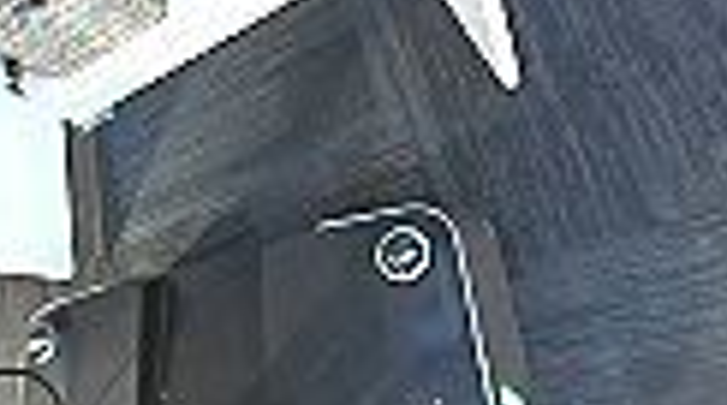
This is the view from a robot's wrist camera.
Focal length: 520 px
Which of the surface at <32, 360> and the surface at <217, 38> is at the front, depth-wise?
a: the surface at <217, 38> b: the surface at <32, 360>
b: the surface at <32, 360>
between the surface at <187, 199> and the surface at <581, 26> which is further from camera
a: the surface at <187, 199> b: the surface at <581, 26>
a: the surface at <187, 199>
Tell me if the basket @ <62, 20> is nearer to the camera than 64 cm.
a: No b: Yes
a: No
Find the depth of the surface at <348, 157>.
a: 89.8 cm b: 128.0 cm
a: 89.8 cm
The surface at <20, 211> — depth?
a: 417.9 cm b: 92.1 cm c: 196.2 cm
b: 92.1 cm
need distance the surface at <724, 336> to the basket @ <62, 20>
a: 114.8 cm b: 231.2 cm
a: 114.8 cm
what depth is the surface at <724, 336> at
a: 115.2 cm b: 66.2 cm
b: 66.2 cm
